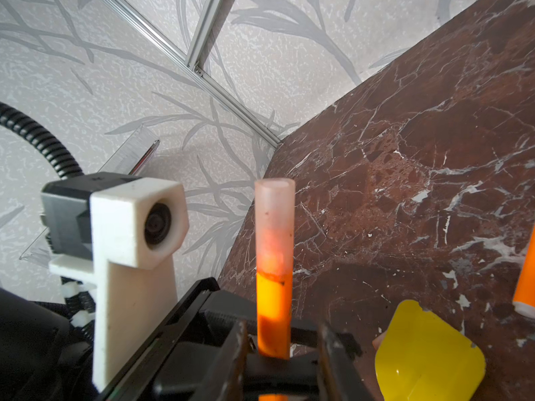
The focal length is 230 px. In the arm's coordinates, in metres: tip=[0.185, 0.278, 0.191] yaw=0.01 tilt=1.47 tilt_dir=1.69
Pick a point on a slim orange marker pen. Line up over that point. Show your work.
Slim orange marker pen: pixel (274, 295)
Spot straight below the gripper: (283, 334)
Gap right in the image ≈ 0.008 m (measured parallel to the ground, though from here the point appears left of the landing spot)
Gap up in the image ≈ 0.009 m
Image right, in the arm's axes = (cos(yaw), sin(yaw)) = (cos(0.01), sin(0.01)) = (1.000, 0.010)
Image up, in the arm's axes = (-sin(yaw), cos(yaw)) = (-0.010, 1.000)
Move = gap right × image right + gap up × image up = 0.008 × (1.000, 0.010) + 0.009 × (-0.010, 1.000) = (0.008, 0.009) m
New position = tip + move = (0.185, 0.278) + (0.008, 0.009) = (0.193, 0.287) m
Distance to move = √(0.008² + 0.009²) = 0.012 m
Lined up before the move (within 0.02 m)? 0.012 < 0.02, so yes
